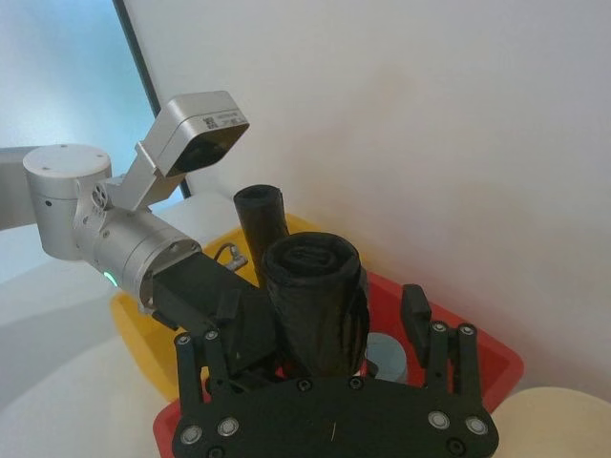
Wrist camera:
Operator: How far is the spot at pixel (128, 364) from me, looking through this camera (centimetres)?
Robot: 42.5 cm.
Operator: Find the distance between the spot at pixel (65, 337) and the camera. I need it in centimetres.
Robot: 47.4 cm.
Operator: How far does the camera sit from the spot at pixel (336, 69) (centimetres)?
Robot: 37.1 cm.
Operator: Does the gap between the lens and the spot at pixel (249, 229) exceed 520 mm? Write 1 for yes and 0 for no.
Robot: 0
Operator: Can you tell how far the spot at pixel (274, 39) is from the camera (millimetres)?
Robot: 427 mm.
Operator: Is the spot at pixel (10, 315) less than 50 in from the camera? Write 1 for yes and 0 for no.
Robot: 1
